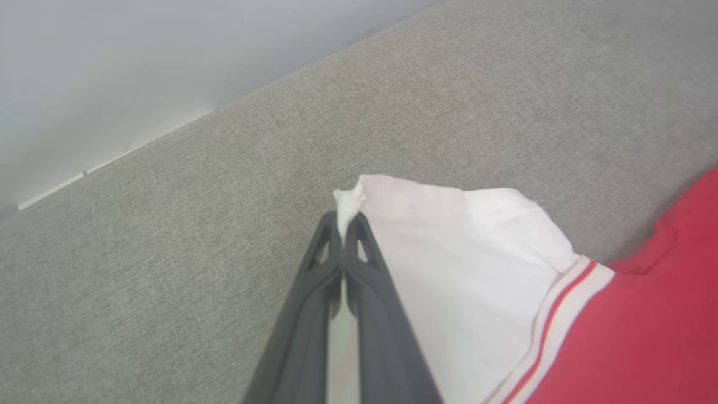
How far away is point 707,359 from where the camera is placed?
0.522 ft

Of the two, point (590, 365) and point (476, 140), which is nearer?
point (590, 365)

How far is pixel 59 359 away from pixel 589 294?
0.937ft

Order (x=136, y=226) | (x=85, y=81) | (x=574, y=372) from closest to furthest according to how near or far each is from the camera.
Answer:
(x=574, y=372), (x=136, y=226), (x=85, y=81)

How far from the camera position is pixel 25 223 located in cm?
19.5

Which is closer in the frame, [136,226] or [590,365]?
[590,365]

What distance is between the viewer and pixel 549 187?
198mm

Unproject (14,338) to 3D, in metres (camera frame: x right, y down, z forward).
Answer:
(-0.189, 0.075, 0.164)

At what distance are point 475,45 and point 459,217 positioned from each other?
5.91 inches

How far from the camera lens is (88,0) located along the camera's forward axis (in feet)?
0.785

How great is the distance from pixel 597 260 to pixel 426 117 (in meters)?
0.135

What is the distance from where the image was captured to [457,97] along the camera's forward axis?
225 millimetres

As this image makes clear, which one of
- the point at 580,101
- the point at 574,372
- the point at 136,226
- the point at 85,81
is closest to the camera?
the point at 574,372

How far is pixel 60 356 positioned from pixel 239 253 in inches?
4.19

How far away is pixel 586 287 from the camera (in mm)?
174

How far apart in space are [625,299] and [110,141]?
486 millimetres

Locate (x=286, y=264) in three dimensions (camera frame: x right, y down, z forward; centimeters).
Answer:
(-4.0, 3.4, 17.8)

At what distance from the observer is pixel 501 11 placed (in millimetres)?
265

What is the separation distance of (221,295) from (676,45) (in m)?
0.391

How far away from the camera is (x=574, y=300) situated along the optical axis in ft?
0.561

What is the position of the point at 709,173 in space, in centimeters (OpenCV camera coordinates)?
(23.5, -1.9, 20.3)

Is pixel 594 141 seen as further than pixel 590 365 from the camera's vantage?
Yes

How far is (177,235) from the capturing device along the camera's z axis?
0.612ft
